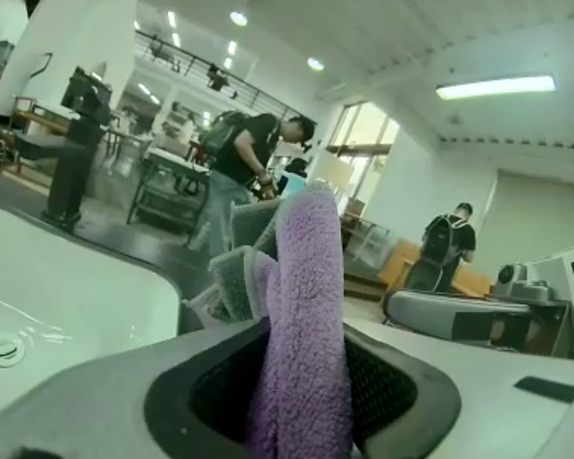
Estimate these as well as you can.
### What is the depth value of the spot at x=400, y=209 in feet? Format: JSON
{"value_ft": 13.6}

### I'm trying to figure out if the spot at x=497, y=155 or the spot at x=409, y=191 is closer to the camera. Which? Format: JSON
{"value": "spot at x=497, y=155"}

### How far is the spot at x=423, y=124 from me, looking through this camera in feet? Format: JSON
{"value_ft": 10.8}

